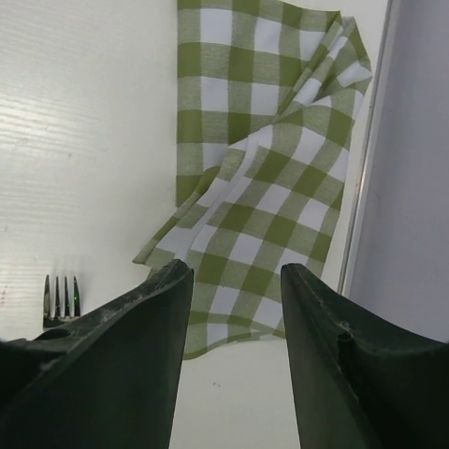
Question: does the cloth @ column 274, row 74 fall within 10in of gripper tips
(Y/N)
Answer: Y.

